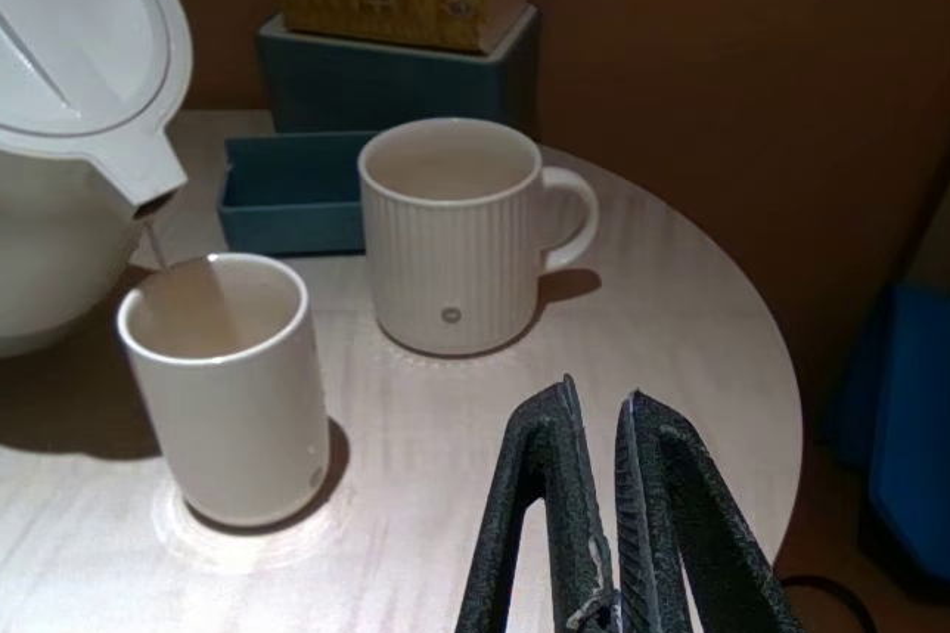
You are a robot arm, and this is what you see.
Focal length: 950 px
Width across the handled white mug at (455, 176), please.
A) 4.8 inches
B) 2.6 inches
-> A) 4.8 inches
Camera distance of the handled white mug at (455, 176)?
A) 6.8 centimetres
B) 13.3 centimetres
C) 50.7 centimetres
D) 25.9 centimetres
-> C) 50.7 centimetres
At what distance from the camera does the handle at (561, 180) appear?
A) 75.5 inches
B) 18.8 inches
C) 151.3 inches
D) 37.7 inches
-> B) 18.8 inches
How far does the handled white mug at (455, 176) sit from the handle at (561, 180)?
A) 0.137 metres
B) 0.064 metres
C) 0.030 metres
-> B) 0.064 metres
